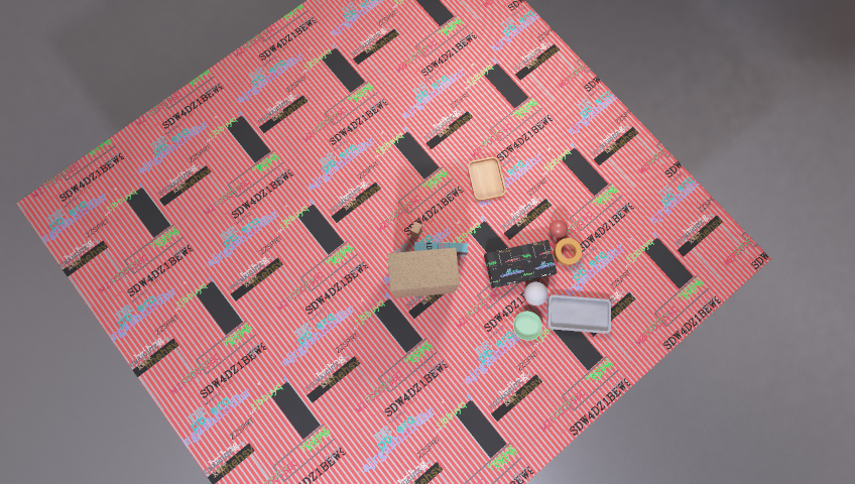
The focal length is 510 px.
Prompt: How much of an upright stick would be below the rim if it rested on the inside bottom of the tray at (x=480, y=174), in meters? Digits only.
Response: 0.010

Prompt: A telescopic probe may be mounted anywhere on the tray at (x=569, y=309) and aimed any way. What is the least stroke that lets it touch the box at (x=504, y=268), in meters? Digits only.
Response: 0.040

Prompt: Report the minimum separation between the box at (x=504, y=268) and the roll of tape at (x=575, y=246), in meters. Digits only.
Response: 0.011

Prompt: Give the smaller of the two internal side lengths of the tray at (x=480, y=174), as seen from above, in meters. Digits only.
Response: 0.063

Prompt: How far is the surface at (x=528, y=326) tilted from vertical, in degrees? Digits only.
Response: 90

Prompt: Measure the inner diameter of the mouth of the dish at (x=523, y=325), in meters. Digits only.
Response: 0.056

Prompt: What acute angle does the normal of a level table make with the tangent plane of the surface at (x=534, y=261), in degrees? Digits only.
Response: 90

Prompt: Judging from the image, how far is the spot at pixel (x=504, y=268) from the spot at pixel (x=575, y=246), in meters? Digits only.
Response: 0.158

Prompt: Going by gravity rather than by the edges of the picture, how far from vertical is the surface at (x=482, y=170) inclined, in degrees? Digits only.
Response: 90

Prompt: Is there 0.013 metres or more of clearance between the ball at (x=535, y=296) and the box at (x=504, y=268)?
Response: No

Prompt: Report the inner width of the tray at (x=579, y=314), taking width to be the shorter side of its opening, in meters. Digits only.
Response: 0.060

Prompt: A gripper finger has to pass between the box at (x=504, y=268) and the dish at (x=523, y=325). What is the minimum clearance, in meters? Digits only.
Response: 0.060

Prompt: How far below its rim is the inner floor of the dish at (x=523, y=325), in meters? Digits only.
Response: 0.010

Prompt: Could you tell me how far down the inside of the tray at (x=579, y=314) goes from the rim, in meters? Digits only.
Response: 0.008

